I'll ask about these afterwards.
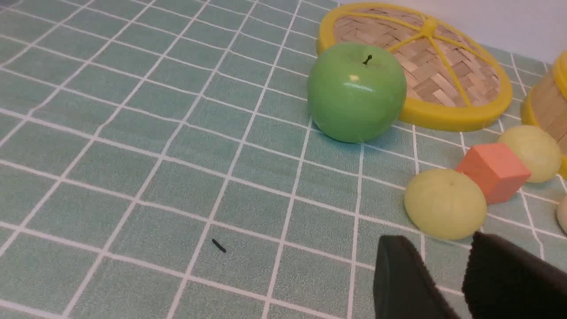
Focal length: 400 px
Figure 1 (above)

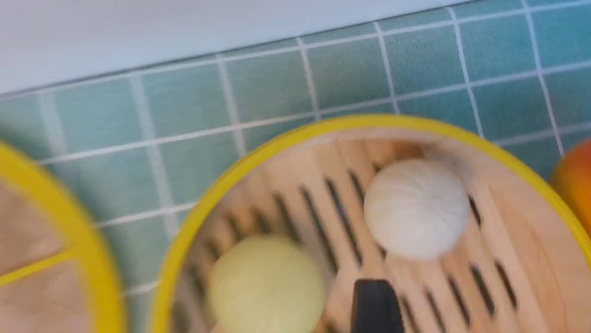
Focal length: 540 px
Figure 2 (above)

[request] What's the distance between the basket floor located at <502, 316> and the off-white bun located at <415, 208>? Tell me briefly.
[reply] Straight line: 8.9 cm.
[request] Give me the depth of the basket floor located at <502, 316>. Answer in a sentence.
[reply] The depth is 28.8 cm.
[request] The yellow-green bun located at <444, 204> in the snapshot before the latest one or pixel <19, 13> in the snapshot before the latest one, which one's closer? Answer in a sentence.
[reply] The yellow-green bun located at <444, 204> in the snapshot before the latest one is nearer.
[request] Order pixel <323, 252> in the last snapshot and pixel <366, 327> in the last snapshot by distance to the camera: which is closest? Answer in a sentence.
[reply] It's pixel <366, 327> in the last snapshot.
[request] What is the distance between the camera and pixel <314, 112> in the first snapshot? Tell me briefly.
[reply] About 31.8 cm.
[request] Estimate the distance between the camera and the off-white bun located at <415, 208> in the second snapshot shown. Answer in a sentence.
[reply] It's 25.1 cm away.
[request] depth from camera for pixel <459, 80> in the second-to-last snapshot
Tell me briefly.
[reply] Maybe 39.9 cm.
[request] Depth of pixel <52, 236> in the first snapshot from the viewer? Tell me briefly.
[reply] 22.5 cm or so.
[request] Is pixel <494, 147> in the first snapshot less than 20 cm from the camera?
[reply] Nope
